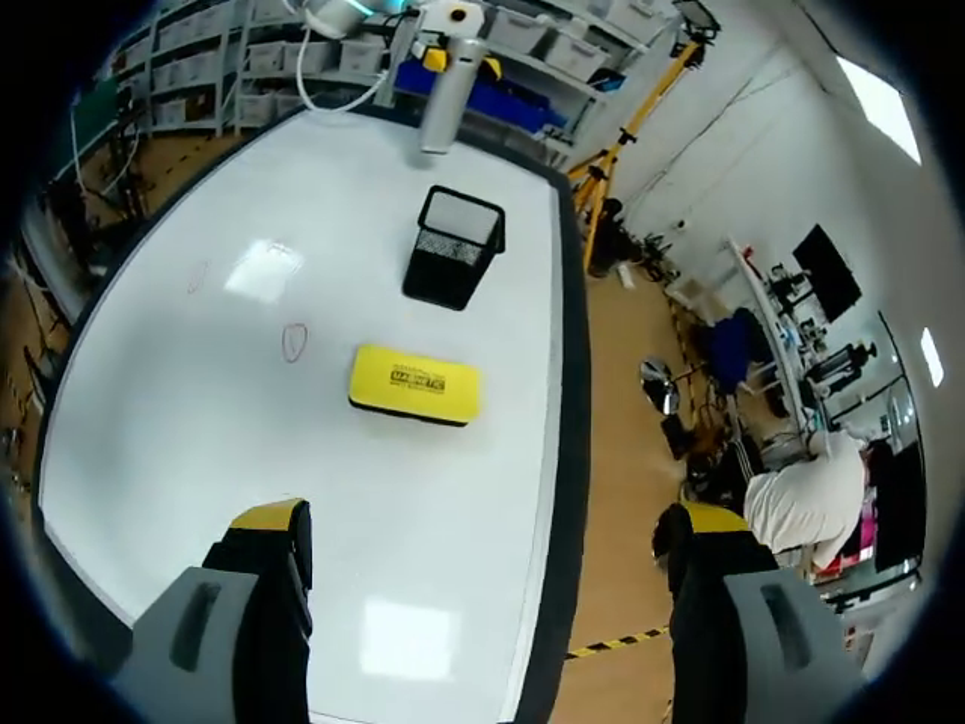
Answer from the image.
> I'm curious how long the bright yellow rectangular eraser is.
108mm.
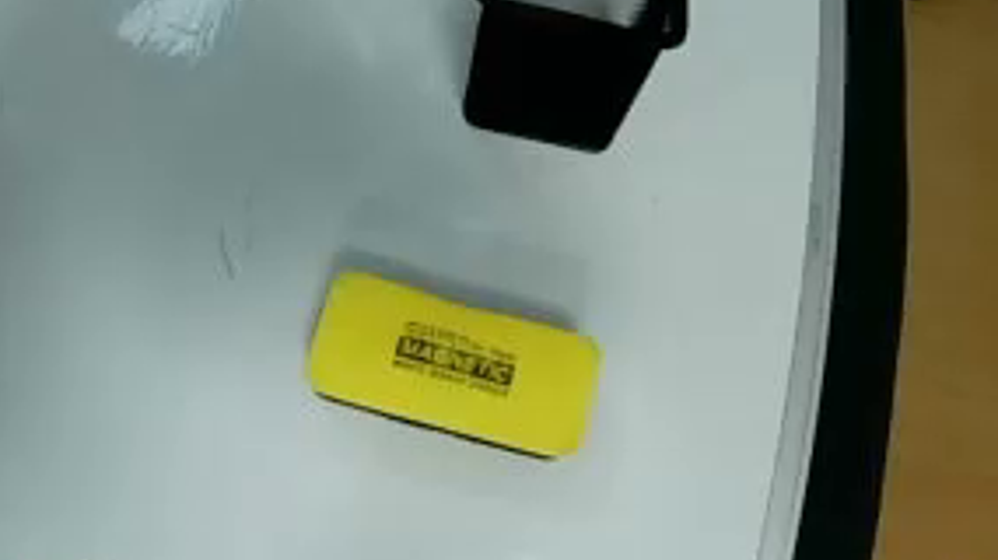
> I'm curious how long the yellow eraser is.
108mm.
